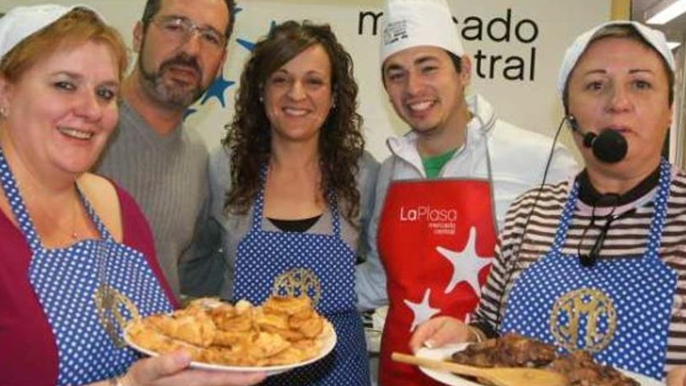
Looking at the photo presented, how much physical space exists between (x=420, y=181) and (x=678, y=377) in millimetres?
1048

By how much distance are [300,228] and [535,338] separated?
825 millimetres

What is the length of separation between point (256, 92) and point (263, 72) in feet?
0.33

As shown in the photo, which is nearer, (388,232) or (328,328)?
(328,328)

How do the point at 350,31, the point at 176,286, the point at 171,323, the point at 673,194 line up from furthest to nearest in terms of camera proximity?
the point at 350,31, the point at 176,286, the point at 673,194, the point at 171,323

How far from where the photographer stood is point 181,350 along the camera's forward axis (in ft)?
3.66

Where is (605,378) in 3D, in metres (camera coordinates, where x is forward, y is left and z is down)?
(1.21, -0.46, 0.32)

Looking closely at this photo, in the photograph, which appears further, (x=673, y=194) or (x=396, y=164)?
(x=396, y=164)

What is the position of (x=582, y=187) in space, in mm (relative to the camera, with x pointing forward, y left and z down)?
(1577, -547, -11)

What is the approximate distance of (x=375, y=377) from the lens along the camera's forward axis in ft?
8.94

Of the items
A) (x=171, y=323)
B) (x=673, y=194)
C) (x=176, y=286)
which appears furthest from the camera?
(x=176, y=286)

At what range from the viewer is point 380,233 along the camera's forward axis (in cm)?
213

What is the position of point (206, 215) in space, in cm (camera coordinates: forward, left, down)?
(221, 44, 7)

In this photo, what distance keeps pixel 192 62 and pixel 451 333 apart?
3.58 feet

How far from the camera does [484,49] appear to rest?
2.87 metres

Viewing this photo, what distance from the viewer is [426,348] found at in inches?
57.0

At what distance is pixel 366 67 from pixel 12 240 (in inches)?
74.3

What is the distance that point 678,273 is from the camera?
1362 millimetres

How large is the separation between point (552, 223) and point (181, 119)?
1.16m

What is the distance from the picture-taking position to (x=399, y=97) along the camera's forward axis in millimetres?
2064

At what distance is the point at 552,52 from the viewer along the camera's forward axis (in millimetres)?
2833

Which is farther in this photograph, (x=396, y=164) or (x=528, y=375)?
(x=396, y=164)

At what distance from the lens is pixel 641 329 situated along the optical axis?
1355 mm
